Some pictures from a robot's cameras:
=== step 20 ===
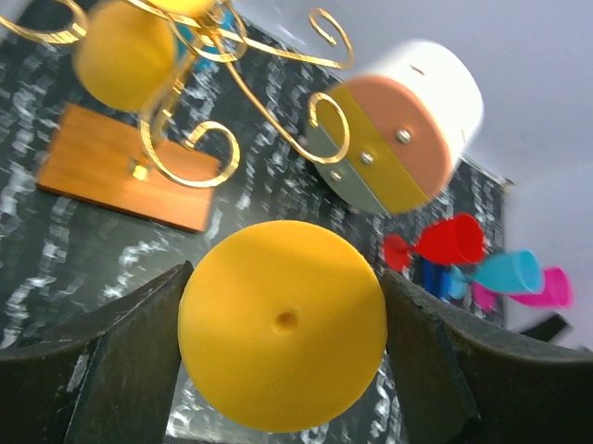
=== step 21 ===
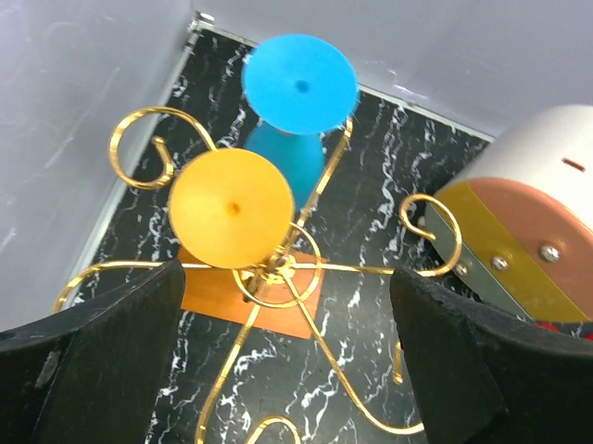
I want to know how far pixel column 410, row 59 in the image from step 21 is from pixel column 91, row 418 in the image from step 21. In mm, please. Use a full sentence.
The real-world distance between pixel column 410, row 59 in the image from step 21 and pixel column 91, row 418 in the image from step 21 is approximately 640 mm.
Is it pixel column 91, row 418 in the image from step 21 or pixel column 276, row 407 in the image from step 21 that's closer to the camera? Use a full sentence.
When pixel column 91, row 418 in the image from step 21 and pixel column 276, row 407 in the image from step 21 are compared by distance to the camera, the closer is pixel column 91, row 418 in the image from step 21.
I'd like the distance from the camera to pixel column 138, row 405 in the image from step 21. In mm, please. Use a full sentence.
Measured from the camera, pixel column 138, row 405 in the image from step 21 is 105 mm away.
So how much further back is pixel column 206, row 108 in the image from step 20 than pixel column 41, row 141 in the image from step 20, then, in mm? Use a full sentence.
The difference in camera distance, pixel column 206, row 108 in the image from step 20 minus pixel column 41, row 141 in the image from step 20, is 134 mm.
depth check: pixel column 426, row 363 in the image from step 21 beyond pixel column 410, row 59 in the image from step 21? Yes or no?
no
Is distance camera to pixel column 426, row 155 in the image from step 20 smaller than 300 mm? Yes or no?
no
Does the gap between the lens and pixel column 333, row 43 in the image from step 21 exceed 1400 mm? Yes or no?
no
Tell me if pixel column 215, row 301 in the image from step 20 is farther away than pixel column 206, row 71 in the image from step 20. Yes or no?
no
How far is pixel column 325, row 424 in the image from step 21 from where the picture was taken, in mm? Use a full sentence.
In camera coordinates, pixel column 325, row 424 in the image from step 21 has a depth of 512 mm.
